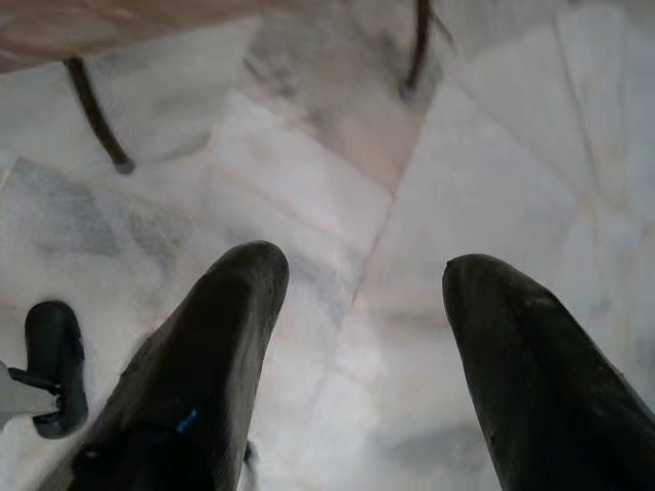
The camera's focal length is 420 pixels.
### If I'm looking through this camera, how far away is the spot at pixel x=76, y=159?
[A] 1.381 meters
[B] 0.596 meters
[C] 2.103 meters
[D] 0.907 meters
[B] 0.596 meters

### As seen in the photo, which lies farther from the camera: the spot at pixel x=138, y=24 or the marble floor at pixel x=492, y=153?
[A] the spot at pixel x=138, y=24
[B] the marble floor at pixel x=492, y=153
[B] the marble floor at pixel x=492, y=153

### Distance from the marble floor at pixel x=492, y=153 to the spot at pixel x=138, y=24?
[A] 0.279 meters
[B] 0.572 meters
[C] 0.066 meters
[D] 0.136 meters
[B] 0.572 meters

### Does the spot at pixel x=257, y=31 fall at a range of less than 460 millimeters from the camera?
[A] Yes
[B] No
[B] No

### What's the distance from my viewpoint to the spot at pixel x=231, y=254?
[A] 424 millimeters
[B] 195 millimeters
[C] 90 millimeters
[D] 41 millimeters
[C] 90 millimeters

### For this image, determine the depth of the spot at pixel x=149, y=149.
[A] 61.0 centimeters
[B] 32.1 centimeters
[A] 61.0 centimeters

